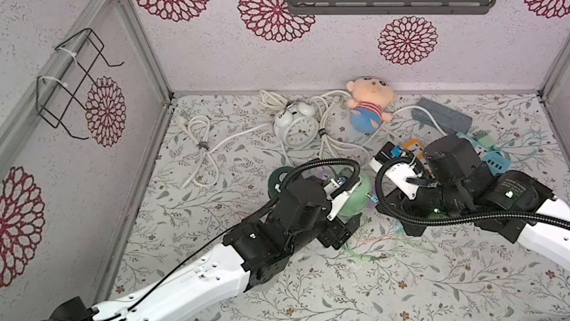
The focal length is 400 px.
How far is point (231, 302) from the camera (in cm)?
85.0
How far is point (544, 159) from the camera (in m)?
1.087
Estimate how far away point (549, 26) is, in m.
1.112
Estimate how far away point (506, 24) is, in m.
1.106
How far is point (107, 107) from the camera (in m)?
0.981
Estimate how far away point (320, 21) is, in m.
1.102
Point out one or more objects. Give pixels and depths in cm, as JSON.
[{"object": "plush boy doll", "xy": [368, 99], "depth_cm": 112.4}]
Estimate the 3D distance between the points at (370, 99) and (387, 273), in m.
0.464
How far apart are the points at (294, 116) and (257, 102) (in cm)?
22.0
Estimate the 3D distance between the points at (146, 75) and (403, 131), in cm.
77.1
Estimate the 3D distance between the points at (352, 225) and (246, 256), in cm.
22.1
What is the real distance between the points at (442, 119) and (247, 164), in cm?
55.7
